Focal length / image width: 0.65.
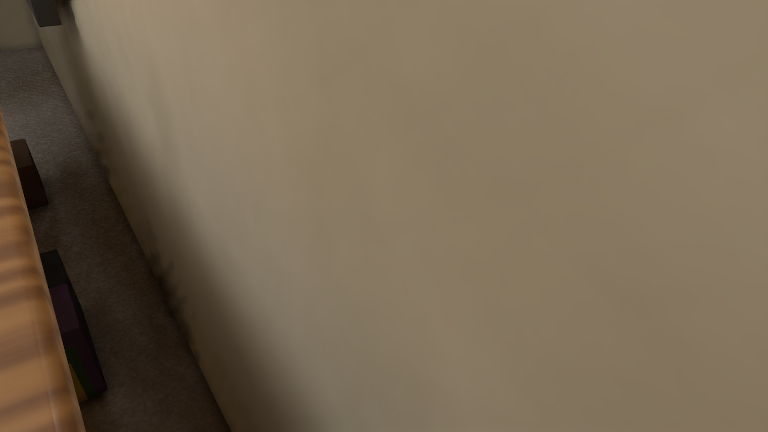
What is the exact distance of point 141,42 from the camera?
0.643m

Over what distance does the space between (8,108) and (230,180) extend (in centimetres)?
233.1

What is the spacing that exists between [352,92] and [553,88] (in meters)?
0.124

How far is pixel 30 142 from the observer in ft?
6.608

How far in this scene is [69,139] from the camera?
2054 mm

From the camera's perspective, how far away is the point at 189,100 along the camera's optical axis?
535mm

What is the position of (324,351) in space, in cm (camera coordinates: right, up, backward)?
(-5.0, -11.4, -42.3)

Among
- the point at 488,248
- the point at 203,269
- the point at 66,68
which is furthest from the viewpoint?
the point at 66,68

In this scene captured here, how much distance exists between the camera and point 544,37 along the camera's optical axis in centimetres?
15.6

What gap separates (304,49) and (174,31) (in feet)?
0.926

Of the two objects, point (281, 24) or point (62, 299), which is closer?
point (281, 24)

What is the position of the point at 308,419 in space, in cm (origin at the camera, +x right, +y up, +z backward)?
(-8.1, -21.7, -53.6)

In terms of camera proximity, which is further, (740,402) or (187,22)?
(187,22)

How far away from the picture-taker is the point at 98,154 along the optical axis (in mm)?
1869

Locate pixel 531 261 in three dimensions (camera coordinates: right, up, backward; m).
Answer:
(0.056, -0.017, -0.190)

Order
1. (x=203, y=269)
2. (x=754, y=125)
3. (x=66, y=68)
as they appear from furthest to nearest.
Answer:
(x=66, y=68)
(x=203, y=269)
(x=754, y=125)

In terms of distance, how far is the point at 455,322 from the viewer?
0.806ft

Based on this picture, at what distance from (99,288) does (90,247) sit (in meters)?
0.198

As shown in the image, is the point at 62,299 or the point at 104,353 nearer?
the point at 62,299

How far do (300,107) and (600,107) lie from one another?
207 millimetres

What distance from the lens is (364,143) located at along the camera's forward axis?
0.265 m

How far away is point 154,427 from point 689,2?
127.5 centimetres

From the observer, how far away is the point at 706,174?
5.08 inches
